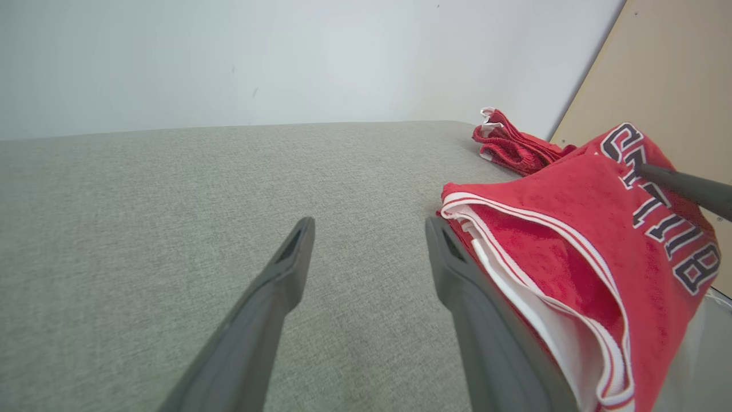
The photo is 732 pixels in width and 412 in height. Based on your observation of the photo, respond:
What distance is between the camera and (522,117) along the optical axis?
3.053 ft

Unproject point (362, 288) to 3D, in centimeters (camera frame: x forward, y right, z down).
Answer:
(17.4, 0.0, 5.6)

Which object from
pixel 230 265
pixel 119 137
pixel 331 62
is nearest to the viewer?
pixel 230 265

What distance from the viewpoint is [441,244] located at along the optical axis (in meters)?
0.086

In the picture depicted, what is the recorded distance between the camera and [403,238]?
22.2 centimetres

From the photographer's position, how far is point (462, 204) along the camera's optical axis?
0.682ft

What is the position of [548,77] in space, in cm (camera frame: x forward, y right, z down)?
(86.9, 59.7, -39.0)

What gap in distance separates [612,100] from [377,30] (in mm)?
881

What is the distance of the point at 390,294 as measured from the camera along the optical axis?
0.176 meters

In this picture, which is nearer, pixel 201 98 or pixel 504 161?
pixel 504 161

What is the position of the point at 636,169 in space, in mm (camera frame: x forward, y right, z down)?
(231, 240, -26)

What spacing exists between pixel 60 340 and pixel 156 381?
47mm

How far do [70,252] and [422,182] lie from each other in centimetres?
27.9

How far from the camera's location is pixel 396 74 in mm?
602

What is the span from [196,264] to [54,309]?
0.203 feet

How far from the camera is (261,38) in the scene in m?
0.438

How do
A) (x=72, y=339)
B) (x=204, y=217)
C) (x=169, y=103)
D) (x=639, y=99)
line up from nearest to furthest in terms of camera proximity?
(x=72, y=339), (x=204, y=217), (x=169, y=103), (x=639, y=99)

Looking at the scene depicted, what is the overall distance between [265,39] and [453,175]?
1.201 ft

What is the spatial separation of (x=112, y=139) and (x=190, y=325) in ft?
0.832

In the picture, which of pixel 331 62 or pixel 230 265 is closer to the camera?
pixel 230 265

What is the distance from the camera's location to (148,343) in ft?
0.393

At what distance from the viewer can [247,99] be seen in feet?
1.576

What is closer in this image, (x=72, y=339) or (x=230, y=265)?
(x=72, y=339)
